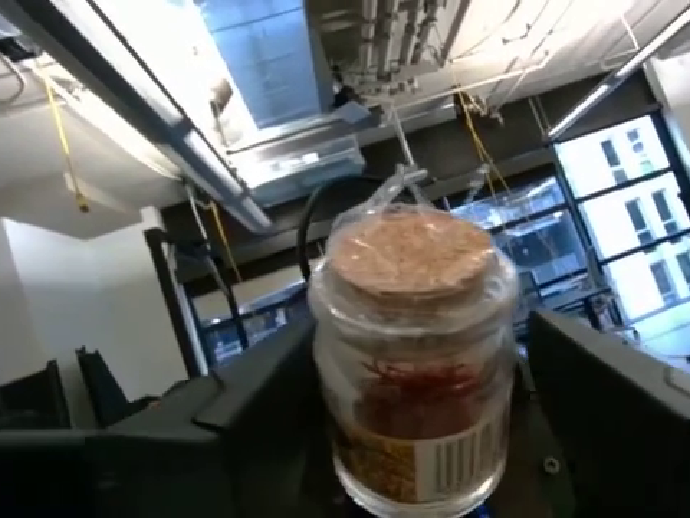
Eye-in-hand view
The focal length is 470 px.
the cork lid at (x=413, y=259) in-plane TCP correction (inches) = 0.2 to the left, 1.0 up
